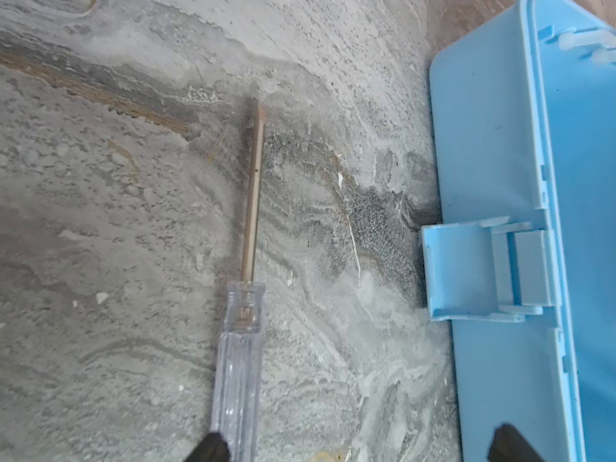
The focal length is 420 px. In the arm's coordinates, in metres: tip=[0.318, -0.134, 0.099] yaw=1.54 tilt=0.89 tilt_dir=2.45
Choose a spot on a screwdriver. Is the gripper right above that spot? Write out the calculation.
Screwdriver: pixel (240, 342)
Going straight down, the gripper lands at: (216, 392)
Gap right in the image ≈ 0.008 m
Gap up in the image ≈ 0.017 m
Image right, in the arm's axes = (cos(yaw), sin(yaw)) = (cos(1.54), sin(1.54)) = (0.031, 1.000)
Image up, in the arm's axes = (-sin(yaw), cos(yaw)) = (-1.000, 0.031)
Move = gap right · image right + gap up · image up = 0.008 · (0.031, 1.000) + 0.017 · (-1.000, 0.031) = (-0.017, 0.009) m
New position = tip + move = (0.318, -0.134) + (-0.017, 0.009) = (0.301, -0.125) m
Length of the move = √((-0.017)² + 0.009²) = 0.019 m
Lined up (within 0.02 m)? 0.019 < 0.02, so yes
